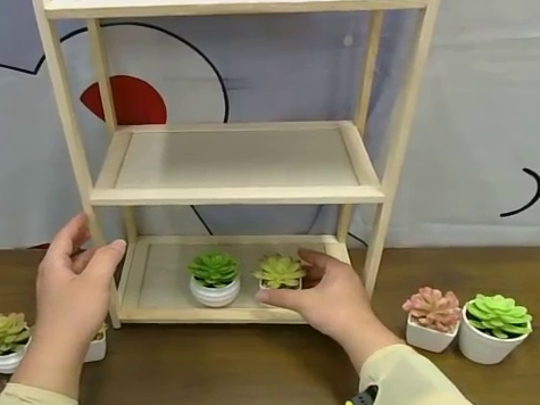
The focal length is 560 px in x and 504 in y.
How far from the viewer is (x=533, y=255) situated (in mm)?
841

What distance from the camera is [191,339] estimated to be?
659 millimetres

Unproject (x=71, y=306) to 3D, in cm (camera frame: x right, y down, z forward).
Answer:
(-16.6, 9.6, 44.5)

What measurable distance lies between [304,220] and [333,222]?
0.131ft

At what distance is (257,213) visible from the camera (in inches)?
31.55

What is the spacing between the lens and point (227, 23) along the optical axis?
0.626m

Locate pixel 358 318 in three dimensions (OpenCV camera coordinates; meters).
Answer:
(0.088, 0.129, 0.565)

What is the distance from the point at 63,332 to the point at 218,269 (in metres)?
0.246

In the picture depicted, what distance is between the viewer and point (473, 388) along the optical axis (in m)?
0.623

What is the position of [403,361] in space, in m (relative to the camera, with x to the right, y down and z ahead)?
(0.119, 0.157, 0.503)

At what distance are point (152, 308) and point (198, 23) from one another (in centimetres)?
36.8

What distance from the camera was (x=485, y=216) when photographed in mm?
819

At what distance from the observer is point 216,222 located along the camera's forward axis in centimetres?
80.0

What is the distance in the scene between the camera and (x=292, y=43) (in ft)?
2.130

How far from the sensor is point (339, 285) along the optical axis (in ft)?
1.948

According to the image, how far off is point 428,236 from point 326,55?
333mm

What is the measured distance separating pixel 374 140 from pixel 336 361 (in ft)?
0.944

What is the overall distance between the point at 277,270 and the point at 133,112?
0.903ft
